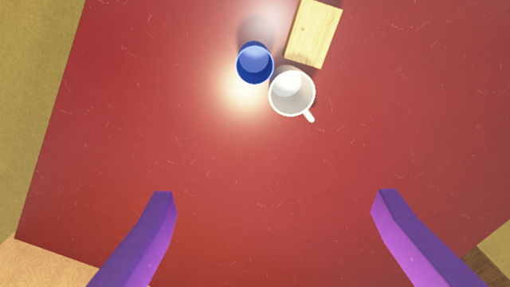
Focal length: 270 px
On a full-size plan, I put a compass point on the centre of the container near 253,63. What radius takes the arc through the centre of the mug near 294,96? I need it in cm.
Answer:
7.5cm
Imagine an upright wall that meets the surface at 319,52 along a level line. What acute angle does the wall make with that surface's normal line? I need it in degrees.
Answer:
0°
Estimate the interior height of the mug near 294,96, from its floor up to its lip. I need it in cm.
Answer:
8.5cm
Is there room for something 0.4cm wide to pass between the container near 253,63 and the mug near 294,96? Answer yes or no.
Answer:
yes
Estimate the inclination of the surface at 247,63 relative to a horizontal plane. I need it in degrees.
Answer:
1°
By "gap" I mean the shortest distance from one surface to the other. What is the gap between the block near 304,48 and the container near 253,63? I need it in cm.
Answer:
2.2cm
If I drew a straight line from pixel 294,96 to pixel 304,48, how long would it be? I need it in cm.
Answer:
9.3cm
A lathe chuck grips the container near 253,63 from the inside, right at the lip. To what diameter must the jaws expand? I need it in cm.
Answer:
5.6cm
